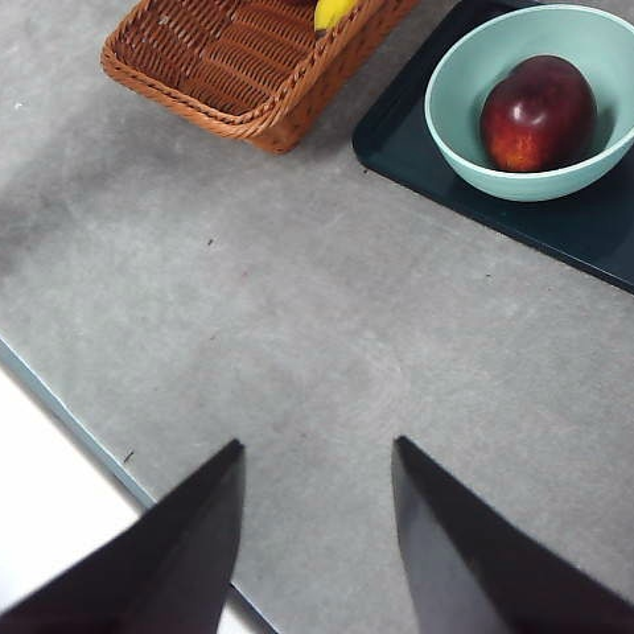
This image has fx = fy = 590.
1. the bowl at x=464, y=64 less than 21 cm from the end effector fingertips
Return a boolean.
false
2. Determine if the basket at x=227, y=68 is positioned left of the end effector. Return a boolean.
true
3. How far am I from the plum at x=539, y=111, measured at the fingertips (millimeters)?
Right now, the plum at x=539, y=111 is 269 mm from the gripper tips.
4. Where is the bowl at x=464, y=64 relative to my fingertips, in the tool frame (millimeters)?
In the gripper's frame, the offset from the fingertips to the bowl at x=464, y=64 is 91 mm to the right, 83 mm up and 295 mm forward.
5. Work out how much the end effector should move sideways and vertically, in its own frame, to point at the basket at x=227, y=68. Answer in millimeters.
Aligning the claw with the basket at x=227, y=68 in gripper coordinates takes 72 mm to the left and 84 mm up.
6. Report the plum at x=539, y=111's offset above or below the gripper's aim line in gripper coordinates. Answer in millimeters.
The up/down offset of the plum at x=539, y=111 from the tool axis, in the gripper's frame, is 58 mm up.
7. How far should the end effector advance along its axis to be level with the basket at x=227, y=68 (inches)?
In the pointing direction, the distance still to close between the jaws and the basket at x=227, y=68 is 16.9 in.
